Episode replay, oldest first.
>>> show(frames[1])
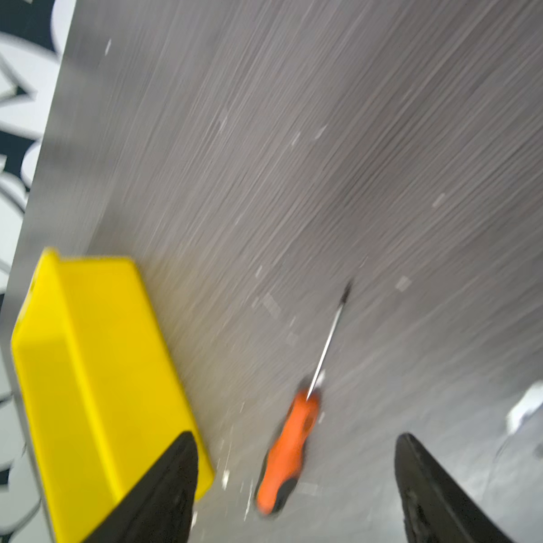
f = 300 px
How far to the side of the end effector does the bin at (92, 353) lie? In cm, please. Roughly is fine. 16 cm left.
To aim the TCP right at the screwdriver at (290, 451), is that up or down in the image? Down.
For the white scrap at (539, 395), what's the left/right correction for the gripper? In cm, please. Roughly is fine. 10 cm right.
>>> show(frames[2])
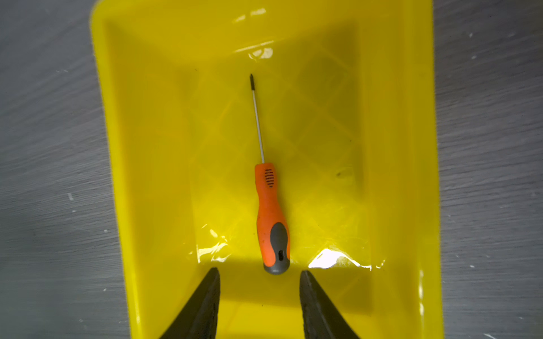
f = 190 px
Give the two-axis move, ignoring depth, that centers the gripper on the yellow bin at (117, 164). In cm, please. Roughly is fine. 9 cm left, then 4 cm up.
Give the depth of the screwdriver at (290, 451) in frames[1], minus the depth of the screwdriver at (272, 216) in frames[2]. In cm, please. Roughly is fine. 6 cm.
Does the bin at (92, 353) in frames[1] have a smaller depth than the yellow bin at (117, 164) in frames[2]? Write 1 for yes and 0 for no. 0
